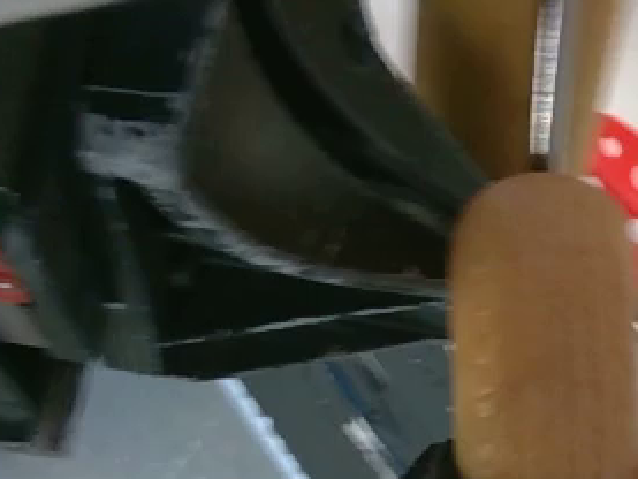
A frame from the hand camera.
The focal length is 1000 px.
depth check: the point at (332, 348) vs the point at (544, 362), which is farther point at (332, 348)
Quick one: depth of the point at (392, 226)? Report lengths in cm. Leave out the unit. 15.6
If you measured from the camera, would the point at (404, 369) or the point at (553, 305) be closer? point at (553, 305)
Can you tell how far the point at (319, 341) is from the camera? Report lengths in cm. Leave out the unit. 18.7
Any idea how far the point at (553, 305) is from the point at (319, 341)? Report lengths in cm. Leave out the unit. 6.3
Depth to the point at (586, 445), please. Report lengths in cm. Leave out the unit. 12.0
